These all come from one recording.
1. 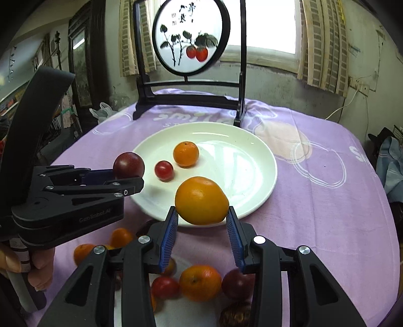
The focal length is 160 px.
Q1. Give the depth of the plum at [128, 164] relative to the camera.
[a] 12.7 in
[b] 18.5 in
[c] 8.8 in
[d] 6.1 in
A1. [d] 6.1 in

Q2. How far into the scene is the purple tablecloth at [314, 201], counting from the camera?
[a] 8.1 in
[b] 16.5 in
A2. [a] 8.1 in

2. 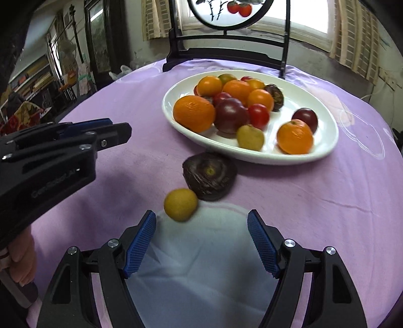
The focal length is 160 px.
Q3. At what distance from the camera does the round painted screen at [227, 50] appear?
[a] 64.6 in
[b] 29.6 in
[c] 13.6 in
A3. [c] 13.6 in

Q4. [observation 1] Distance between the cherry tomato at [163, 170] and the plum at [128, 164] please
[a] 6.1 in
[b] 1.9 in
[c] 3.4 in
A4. [c] 3.4 in

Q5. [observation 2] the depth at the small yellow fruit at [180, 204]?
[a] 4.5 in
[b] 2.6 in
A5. [a] 4.5 in

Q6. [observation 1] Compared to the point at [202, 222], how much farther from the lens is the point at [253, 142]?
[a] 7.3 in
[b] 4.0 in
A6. [a] 7.3 in

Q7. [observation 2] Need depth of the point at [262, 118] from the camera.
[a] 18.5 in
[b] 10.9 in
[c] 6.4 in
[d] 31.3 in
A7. [c] 6.4 in

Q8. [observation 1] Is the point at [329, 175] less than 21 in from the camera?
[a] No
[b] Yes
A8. [b] Yes

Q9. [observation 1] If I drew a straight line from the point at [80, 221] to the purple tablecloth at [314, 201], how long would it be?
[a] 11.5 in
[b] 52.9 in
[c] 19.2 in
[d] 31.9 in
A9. [a] 11.5 in

